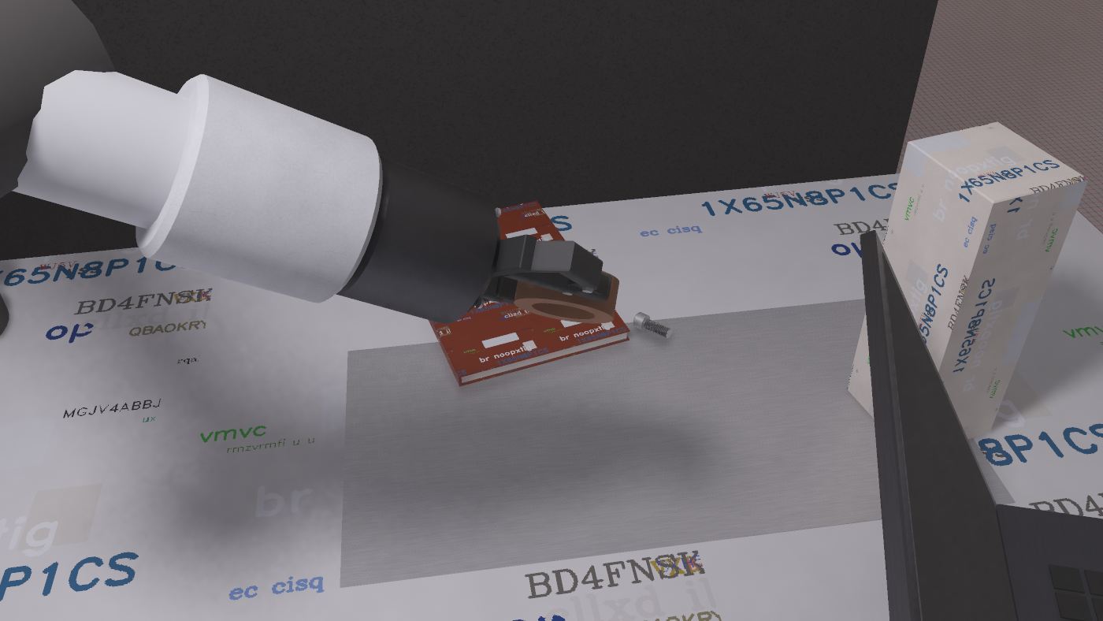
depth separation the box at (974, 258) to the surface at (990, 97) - 188.3cm
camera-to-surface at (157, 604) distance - 54.8cm
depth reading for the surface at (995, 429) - 64.8cm
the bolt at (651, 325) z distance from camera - 72.3cm
